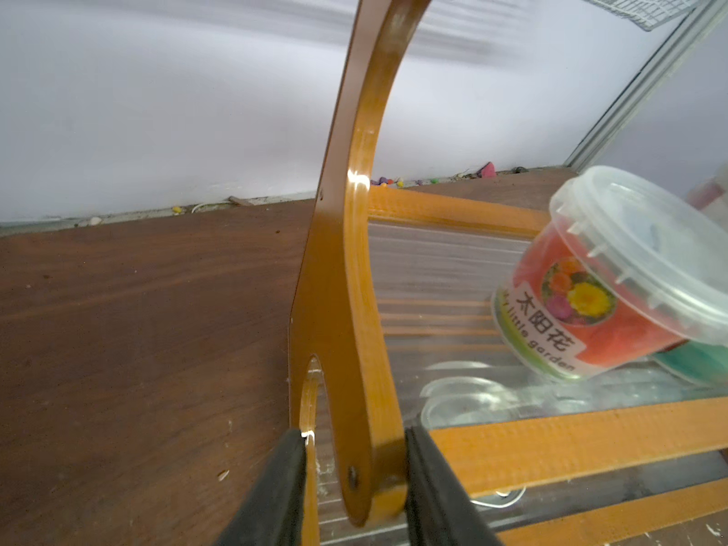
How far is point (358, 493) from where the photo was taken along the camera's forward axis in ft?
0.282

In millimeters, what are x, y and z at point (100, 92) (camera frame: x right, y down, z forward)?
(-221, -142, 245)

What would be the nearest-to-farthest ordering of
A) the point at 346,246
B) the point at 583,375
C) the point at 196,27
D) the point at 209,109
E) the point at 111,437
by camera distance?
the point at 346,246
the point at 583,375
the point at 111,437
the point at 196,27
the point at 209,109

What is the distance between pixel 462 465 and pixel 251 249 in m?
0.281

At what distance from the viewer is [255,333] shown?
272 millimetres

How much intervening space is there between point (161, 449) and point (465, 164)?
1.925 ft

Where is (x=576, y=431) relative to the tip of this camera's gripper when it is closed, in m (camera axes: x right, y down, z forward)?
(0.087, 0.009, 0.029)

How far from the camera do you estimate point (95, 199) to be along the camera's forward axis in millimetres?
298

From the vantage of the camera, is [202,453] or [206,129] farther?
[206,129]

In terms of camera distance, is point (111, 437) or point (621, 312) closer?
point (621, 312)

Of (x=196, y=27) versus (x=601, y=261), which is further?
(x=196, y=27)

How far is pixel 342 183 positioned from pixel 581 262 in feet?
0.288

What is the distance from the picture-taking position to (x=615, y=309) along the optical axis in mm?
108

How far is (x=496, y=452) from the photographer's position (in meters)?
0.109

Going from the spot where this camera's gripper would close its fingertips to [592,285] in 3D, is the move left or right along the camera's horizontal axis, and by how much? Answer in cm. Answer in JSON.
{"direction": "right", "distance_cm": 8.4}

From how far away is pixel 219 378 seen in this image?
0.790ft

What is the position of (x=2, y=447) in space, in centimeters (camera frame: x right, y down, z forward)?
(-22.3, 10.1, 17.9)

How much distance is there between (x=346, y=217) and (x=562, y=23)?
1.828 feet

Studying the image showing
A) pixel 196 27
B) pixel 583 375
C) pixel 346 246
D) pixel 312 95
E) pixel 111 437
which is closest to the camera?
pixel 346 246

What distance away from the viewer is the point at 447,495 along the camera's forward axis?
63 millimetres

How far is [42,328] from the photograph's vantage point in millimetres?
221

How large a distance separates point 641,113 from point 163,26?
87.8cm

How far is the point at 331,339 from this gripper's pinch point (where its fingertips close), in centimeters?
3.2

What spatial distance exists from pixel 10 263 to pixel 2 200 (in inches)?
2.54

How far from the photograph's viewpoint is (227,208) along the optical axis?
13.69 inches

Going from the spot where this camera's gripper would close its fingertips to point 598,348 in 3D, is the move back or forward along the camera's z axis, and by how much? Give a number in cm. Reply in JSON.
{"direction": "forward", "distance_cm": 2.4}

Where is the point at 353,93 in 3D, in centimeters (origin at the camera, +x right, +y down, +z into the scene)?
(-0.4, -5.4, 9.7)
